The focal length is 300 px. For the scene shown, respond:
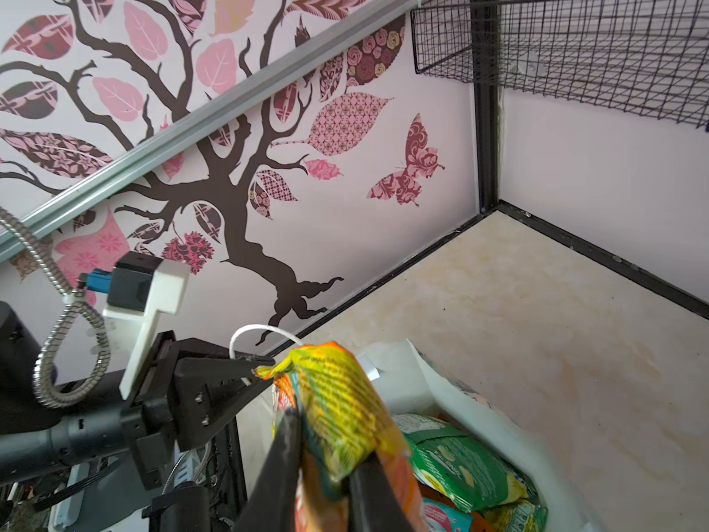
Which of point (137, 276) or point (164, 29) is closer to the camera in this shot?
point (137, 276)

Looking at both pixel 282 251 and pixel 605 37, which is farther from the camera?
pixel 282 251

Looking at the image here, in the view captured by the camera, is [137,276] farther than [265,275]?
No

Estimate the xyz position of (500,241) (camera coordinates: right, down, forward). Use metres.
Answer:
(0.299, -0.050, 0.662)

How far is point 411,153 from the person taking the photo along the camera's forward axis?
0.617 metres

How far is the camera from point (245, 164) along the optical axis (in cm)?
47.9

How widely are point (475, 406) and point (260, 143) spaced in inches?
17.50

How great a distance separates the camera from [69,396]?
183mm

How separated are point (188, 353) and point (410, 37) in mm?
547

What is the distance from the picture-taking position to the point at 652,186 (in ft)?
1.588

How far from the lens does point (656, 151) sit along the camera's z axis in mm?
457

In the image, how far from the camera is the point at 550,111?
546 mm

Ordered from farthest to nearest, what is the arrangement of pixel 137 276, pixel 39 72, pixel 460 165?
pixel 460 165, pixel 39 72, pixel 137 276

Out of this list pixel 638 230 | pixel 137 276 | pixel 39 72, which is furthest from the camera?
pixel 638 230

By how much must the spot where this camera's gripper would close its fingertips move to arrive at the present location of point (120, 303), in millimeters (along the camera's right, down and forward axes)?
(-149, -22, 93)

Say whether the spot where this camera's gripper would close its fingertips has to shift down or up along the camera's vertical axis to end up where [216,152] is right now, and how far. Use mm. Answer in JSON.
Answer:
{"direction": "up", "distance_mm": 217}

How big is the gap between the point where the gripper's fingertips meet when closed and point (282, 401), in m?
0.016

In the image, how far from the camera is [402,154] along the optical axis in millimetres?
609

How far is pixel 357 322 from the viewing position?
0.638m

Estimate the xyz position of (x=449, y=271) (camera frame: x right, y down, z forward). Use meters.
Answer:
(0.194, 0.008, 0.651)

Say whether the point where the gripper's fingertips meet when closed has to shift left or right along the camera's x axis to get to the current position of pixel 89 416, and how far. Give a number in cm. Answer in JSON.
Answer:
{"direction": "left", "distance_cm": 17.7}

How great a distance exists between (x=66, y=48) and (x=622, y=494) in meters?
0.811

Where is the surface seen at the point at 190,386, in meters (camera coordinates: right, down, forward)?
(-0.124, 0.084, 0.215)

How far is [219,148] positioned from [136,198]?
0.489ft

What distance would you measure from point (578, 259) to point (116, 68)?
2.554 feet

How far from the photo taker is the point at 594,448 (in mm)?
417

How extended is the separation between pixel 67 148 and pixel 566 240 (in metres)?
0.845
